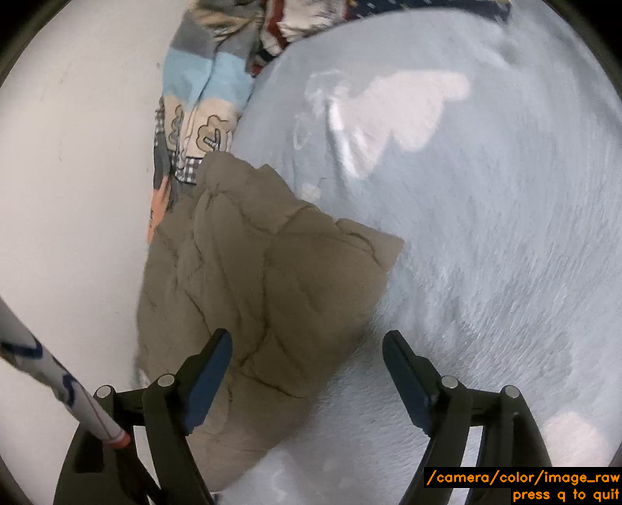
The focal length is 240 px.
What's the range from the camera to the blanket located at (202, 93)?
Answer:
Approximately 379 mm
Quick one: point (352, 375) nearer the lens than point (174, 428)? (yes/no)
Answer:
No
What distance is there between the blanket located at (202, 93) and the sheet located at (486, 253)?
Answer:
Approximately 562 mm
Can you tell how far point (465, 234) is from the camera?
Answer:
Approximately 109 mm
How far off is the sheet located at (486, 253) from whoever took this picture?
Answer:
Approximately 99 mm
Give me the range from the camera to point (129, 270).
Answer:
Approximately 919 mm
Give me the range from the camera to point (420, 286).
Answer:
Approximately 131 mm
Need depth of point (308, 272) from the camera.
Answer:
Approximately 122 mm
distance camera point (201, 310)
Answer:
Approximately 179 mm
